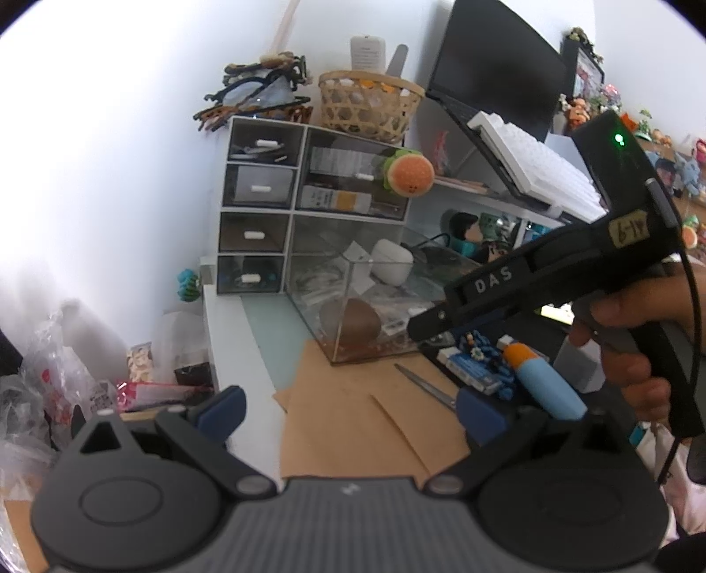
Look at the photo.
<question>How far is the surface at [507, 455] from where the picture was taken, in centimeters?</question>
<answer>About 6.6 centimeters.</answer>
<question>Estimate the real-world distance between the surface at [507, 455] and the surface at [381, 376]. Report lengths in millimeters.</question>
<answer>Estimated: 195 millimeters.</answer>
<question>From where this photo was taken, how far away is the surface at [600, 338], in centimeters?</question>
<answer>Roughly 15.3 centimeters.</answer>
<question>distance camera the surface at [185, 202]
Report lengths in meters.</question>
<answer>About 0.401 meters from the camera.</answer>
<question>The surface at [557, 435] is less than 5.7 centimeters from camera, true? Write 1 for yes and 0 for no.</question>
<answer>0</answer>
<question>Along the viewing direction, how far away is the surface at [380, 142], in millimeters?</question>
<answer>Roughly 327 millimeters from the viewpoint.</answer>
